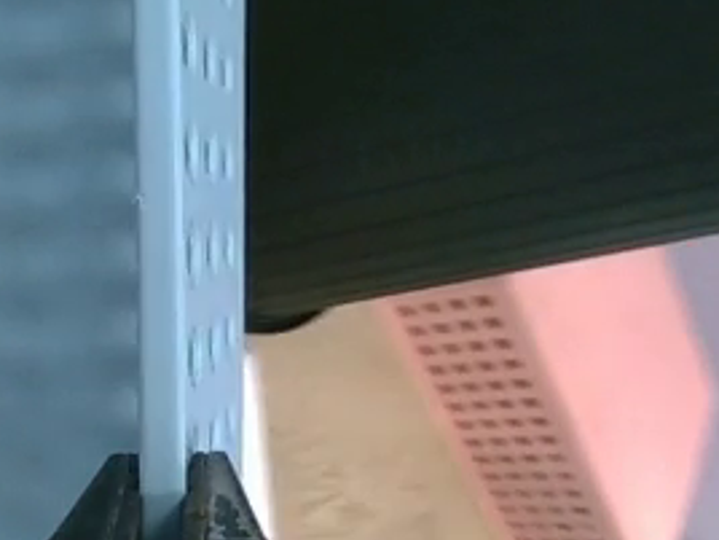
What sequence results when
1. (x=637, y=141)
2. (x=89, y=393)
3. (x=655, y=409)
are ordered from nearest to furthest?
(x=89, y=393), (x=637, y=141), (x=655, y=409)

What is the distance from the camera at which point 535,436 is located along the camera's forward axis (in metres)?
0.62

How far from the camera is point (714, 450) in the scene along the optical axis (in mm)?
876

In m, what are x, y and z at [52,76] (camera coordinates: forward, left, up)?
(0.180, 0.054, 0.034)

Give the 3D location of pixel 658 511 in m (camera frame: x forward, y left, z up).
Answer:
(0.715, -0.196, -0.160)

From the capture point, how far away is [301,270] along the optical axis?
1.365ft

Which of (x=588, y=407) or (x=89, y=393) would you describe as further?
(x=588, y=407)

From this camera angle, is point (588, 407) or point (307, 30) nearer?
point (307, 30)

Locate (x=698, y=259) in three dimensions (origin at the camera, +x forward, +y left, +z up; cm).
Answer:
(89.7, -27.5, 0.8)

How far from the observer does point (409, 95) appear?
0.35 m

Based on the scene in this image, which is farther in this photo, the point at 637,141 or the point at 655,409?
the point at 655,409

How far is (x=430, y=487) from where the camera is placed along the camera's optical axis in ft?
2.10

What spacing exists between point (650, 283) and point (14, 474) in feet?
2.05

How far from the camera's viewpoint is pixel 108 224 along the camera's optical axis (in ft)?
0.59

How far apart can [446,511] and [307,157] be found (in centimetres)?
34.5

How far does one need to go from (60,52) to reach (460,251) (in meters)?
0.23

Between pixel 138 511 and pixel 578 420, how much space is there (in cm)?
53.3

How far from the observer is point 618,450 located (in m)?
0.67

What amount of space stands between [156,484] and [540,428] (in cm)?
51.6

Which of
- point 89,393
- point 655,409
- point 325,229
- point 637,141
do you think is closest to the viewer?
point 89,393

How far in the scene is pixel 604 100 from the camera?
1.071ft

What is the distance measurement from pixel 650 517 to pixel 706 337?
0.771 feet

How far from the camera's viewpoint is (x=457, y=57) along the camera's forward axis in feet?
1.11
